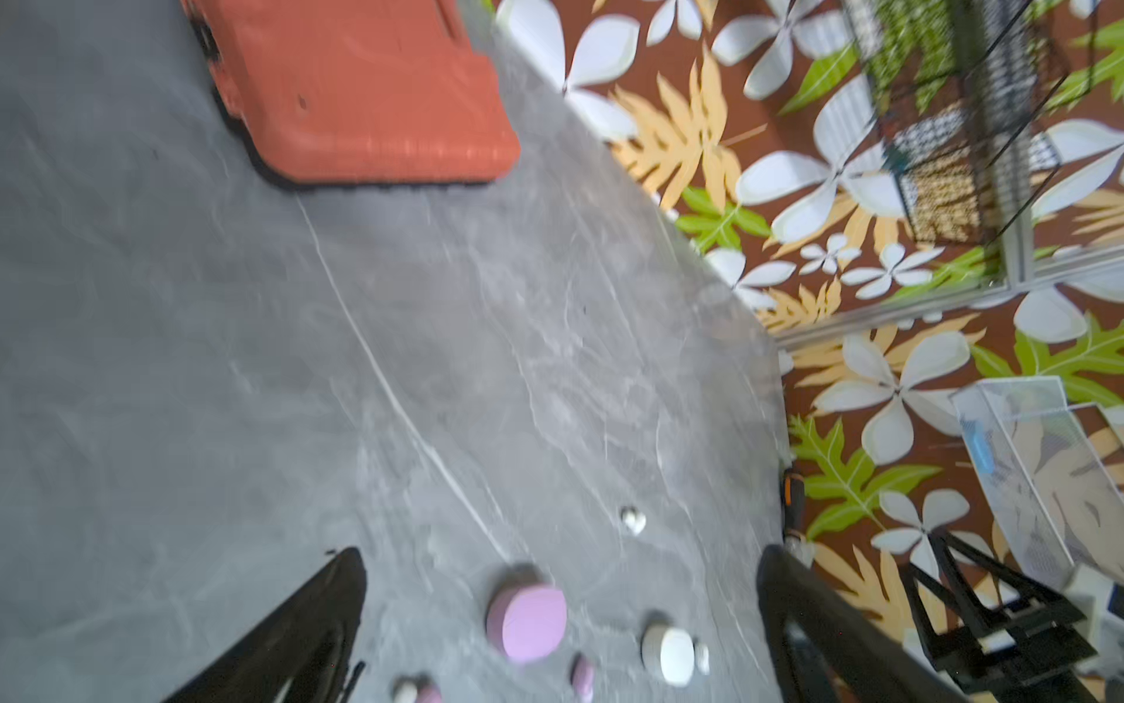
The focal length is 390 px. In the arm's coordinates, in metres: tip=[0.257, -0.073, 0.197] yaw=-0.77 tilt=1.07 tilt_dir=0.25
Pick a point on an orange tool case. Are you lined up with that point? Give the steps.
Orange tool case: at (357, 86)
Where the gripper would land if lowered straight down: (318, 543)
Gap right in the picture ~ -0.042 m, ignoring height (the point only appears right of the landing spot because of the viewpoint)
Gap up in the picture ~ 0.240 m
Picture right, in the arm's axes = (cos(yaw), sin(yaw)) = (cos(-0.77), sin(-0.77)) = (0.718, -0.696)
Picture up, in the arm's axes = (-sin(yaw), cos(yaw)) = (0.696, 0.718)
Move = gap right * picture right + gap up * picture up = -0.042 * (0.718, -0.696) + 0.240 * (0.696, 0.718) = (0.137, 0.202) m
Goal = tip + move = (0.257, -0.073) + (0.137, 0.202) = (0.394, 0.129) m
Distance to move = sqrt(0.137**2 + 0.202**2) = 0.244 m
Lined up (within 0.02 m)? 0.244 >= 0.02, so no
